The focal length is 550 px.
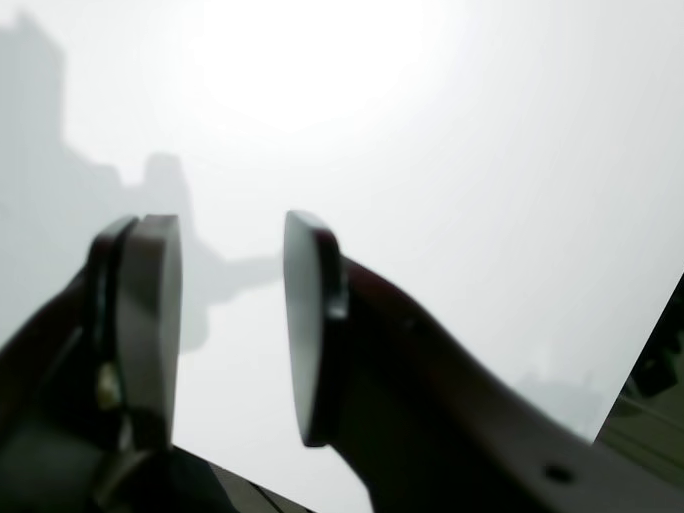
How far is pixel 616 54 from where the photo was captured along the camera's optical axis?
0.39 m

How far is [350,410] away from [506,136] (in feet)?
0.91

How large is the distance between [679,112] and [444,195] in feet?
0.90

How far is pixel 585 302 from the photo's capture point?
0.48m

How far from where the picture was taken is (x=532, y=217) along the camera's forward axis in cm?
38.4

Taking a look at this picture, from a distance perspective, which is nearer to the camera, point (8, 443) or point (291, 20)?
point (8, 443)

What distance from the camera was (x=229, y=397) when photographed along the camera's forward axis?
0.811 feet

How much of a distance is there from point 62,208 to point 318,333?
0.13 m

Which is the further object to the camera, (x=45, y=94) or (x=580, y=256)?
(x=580, y=256)

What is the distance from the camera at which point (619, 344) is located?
1.844 feet

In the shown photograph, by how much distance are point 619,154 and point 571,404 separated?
22.5cm

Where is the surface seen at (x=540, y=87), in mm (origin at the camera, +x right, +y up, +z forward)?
(109, 97, 342)

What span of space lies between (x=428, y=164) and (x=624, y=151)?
8.48 inches

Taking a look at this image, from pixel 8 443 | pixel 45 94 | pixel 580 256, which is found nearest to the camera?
pixel 8 443

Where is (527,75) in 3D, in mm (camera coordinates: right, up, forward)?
(99, 100, 330)

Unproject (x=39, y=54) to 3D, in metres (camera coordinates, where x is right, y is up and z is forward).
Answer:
(-0.092, 0.062, 0.152)

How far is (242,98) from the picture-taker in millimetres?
207

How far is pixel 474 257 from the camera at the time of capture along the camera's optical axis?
1.153 feet

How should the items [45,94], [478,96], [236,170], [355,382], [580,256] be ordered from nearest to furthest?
[355,382], [45,94], [236,170], [478,96], [580,256]

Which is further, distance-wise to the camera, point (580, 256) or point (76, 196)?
point (580, 256)

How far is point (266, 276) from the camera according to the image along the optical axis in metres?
0.24

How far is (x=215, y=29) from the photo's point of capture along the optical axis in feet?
0.63

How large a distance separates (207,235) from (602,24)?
28.6cm
